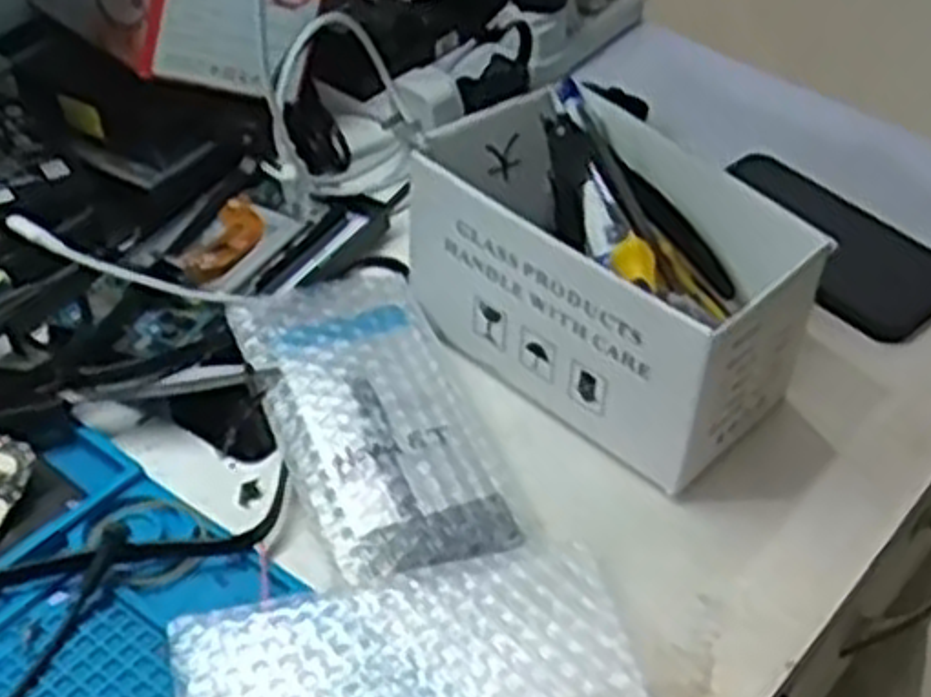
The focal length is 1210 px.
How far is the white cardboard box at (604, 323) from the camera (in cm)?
57.8
